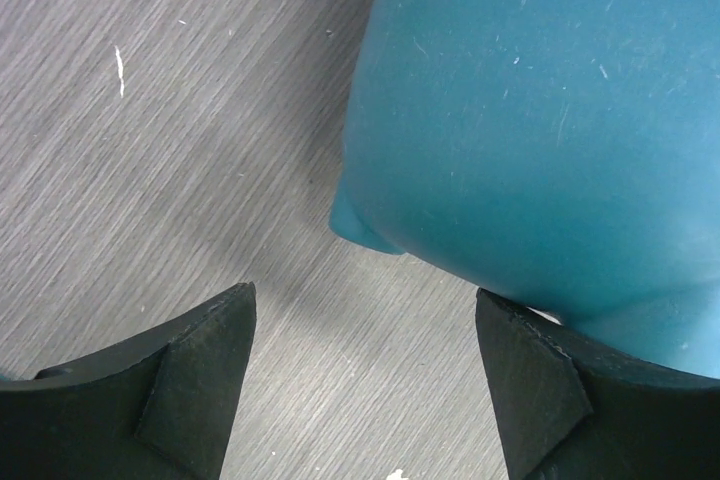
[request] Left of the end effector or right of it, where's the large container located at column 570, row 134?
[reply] Right
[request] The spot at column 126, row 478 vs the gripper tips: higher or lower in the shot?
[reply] Lower
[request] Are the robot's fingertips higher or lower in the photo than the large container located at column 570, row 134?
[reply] Lower
